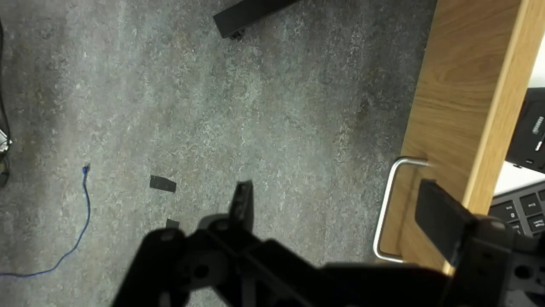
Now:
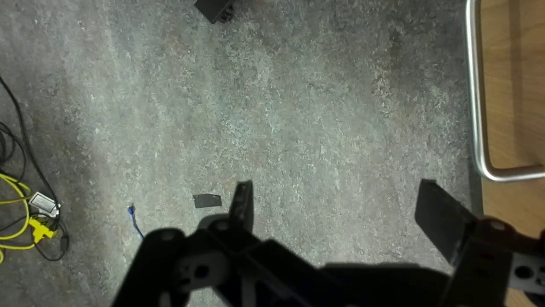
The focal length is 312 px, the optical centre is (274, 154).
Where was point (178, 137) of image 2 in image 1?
[155, 120]
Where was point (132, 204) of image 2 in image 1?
[88, 165]
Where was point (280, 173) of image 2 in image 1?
[236, 181]
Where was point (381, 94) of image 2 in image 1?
[340, 145]
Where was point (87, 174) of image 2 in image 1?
[52, 122]
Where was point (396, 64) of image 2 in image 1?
[358, 126]
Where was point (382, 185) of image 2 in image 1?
[317, 217]
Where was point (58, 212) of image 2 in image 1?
[7, 148]
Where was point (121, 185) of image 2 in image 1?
[84, 144]
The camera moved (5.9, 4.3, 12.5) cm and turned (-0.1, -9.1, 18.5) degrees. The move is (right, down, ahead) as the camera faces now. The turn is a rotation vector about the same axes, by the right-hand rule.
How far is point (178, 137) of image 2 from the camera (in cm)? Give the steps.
In image 1: (155, 120)
Lens distortion: small
With the camera's turn undone = (155, 120) rotated by (0.1, 9.1, -18.5) degrees = (204, 151)
Disparity in x = 204 - 178 = 26 px
Pixels from centre = 204 - 274 = -70 px
Depth = (focal length * move right - pixels from centre * move ahead) / disparity = (312 * 5.9 - (-70) * 12.5) / 26 = (1840.8 - (-875)) / 26 = 2715.8 / 26 = 104.5 cm
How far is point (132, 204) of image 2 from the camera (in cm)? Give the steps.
In image 1: (88, 165)
Lens distortion: small
With the camera's turn undone = (88, 165) rotated by (0.1, 9.1, -18.5) degrees = (161, 210)
Disparity in x = 161 - 132 = 29 px
Pixels from centre = 161 - 274 = -113 px
Depth = (focal length * move right - pixels from centre * move ahead) / disparity = (312 * 5.9 - (-113) * 12.5) / 29 = (1840.8 - (-1412.5)) / 29 = 3253.3 / 29 = 112.2 cm
